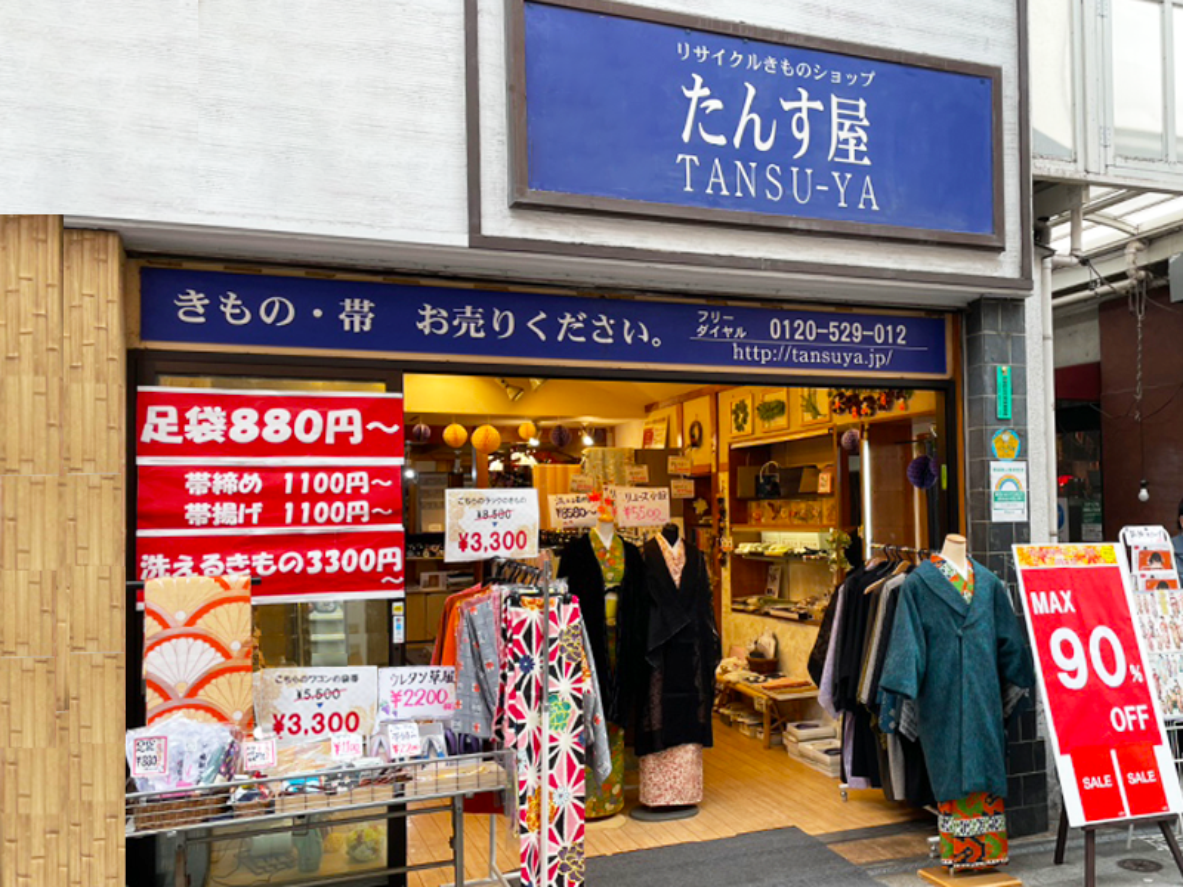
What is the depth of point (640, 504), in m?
5.449
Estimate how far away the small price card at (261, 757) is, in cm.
324.2
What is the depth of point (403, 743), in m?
3.434
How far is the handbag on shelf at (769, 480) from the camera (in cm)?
783.6
